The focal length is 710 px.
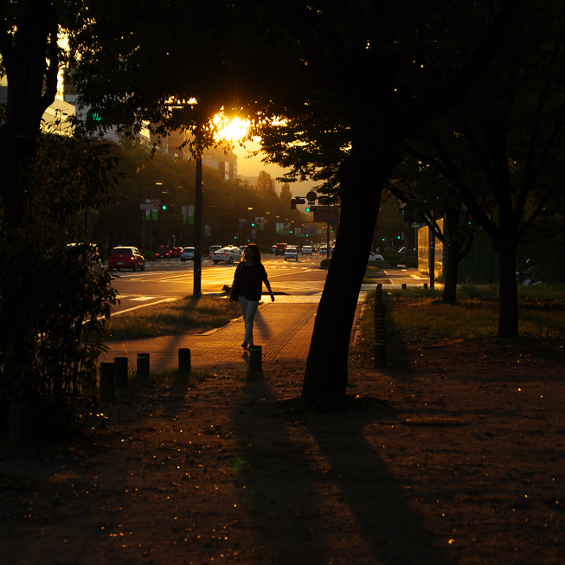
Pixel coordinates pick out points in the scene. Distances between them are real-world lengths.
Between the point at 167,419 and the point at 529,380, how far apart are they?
15.1ft

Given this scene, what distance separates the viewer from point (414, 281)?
39.8m

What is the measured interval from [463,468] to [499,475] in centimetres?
27

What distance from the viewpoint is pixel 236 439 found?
6184 mm

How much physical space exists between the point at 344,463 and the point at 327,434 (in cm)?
94

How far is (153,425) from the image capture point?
679cm

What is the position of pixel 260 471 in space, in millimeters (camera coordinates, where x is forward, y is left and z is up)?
(5219, 164, -1378)

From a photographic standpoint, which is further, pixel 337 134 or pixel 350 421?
pixel 337 134

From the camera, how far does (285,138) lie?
54.8 feet

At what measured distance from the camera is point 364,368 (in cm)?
1044

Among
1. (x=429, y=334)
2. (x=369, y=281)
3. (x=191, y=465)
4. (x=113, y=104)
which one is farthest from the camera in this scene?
(x=369, y=281)

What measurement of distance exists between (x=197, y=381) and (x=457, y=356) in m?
4.37

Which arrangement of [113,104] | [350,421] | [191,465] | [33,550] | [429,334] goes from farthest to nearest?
[429,334], [113,104], [350,421], [191,465], [33,550]

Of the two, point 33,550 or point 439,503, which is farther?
point 439,503

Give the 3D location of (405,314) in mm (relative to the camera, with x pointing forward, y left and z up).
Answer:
(18406, -3165, -825)

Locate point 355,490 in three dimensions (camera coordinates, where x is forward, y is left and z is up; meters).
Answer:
(4.71, -0.48, -1.37)

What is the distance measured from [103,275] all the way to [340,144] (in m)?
10.8

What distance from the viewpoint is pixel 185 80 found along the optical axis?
9336 mm

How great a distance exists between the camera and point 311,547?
3.79 meters

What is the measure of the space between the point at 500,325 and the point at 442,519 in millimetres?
9592

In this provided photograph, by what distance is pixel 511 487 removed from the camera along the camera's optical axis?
469cm

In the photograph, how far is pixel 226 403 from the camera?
7766 mm
